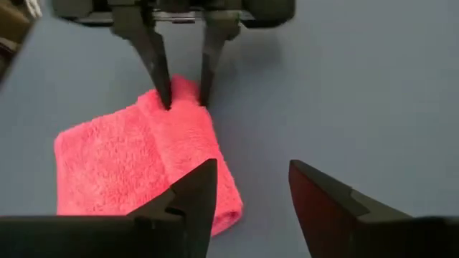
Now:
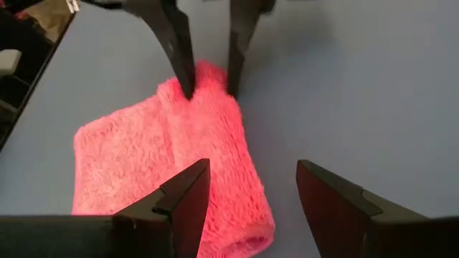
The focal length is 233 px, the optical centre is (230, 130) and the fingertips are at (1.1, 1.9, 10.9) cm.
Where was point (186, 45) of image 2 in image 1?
[164, 63]
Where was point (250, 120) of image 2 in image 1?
[219, 125]
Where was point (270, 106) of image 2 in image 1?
[237, 114]
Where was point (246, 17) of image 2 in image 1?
[215, 42]
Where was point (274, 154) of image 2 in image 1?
[243, 152]
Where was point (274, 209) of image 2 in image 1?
[241, 192]
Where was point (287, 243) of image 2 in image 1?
[254, 216]
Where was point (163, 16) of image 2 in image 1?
[148, 39]
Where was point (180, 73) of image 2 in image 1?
[160, 87]
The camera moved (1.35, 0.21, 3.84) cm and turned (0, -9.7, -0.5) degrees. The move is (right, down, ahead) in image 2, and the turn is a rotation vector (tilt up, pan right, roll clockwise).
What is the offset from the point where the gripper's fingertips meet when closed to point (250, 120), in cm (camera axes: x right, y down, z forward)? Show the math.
Match in image 1: (219, 125)
Lens distortion: small
Corrected for the turn = (219, 125) rotated by (0, 9.7, 0.5) degrees = (259, 125)
Disparity in x = 259 − 250 = 9 px, too small to triangulate
Estimated depth ≈ 17.3 cm
Right of the camera = (x − centre x) × depth ÷ focal length = (250 − 230) × 17.3 ÷ 233 = 1.5 cm
Down from the camera = (y − centre y) × depth ÷ focal length = (120 − 130) × 17.3 ÷ 233 = -0.7 cm
From the fingertips = (right, down, depth) − fingertips = (1.5, -0.7, 17.3) − (1.1, 1.9, 10.9) = (0.4, -2.6, 6.4) cm
Would the fingertips close on that exact spot? no
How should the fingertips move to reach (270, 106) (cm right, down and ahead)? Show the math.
Match in image 1: (237, 114)
Lens distortion: small
Corrected for the turn = (237, 114) rotated by (0, 9.7, 0.5) degrees = (277, 114)
Disparity in y = 114 − 106 = 8 px, too small to triangulate
Estimated depth ≈ 17.2 cm
Right of the camera = (x − centre x) × depth ÷ focal length = (270 − 230) × 17.2 ÷ 233 = 3.0 cm
Down from the camera = (y − centre y) × depth ÷ focal length = (106 − 130) × 17.2 ÷ 233 = -1.8 cm
From the fingertips = (right, down, depth) − fingertips = (3.0, -1.8, 17.2) − (1.1, 1.9, 10.9) = (1.9, -3.7, 6.3) cm
Would the fingertips close on that exact spot? no
